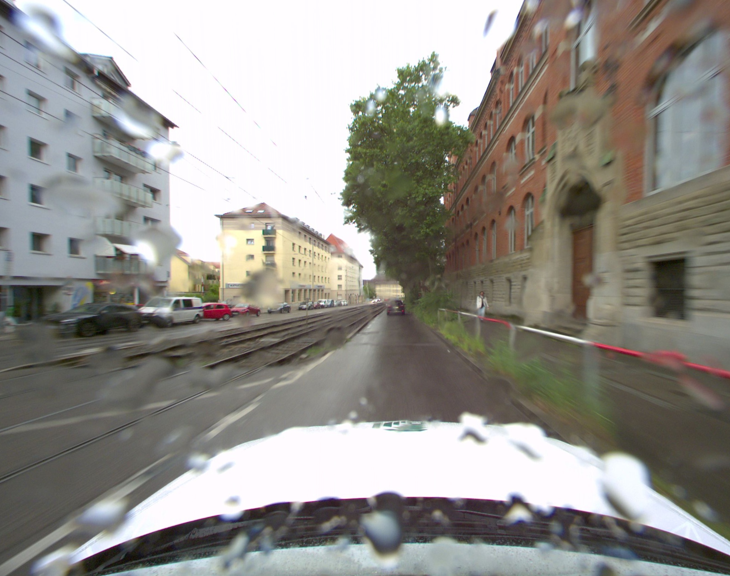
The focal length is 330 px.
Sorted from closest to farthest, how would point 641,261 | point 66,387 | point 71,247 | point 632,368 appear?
point 632,368 < point 66,387 < point 641,261 < point 71,247

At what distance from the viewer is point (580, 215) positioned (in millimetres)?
10649

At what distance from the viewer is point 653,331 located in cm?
655

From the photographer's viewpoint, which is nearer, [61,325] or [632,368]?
[632,368]

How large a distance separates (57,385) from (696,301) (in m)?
12.0

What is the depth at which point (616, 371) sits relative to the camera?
5.50 meters

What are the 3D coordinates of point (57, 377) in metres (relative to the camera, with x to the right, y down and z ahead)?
(-6.27, 1.84, 7.36)

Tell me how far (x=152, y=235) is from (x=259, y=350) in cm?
2494

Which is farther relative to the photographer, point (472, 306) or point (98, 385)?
point (472, 306)

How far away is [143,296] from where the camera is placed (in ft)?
105

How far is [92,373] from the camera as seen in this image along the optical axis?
7.64 meters

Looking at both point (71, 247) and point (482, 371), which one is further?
point (71, 247)

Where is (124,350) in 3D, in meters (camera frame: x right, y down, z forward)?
(-7.64, 2.02, 11.29)

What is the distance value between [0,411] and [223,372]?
10.0 ft

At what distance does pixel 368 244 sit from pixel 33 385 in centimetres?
4652

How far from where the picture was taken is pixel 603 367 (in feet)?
19.6

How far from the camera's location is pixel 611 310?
7691 millimetres

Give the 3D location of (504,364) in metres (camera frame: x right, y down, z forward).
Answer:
(2.41, 1.30, 5.38)

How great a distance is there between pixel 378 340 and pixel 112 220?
23.1m

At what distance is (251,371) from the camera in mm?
7339

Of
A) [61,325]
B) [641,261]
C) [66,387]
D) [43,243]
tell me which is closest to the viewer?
[66,387]

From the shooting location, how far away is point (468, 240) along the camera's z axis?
103ft

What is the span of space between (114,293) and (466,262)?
3048cm
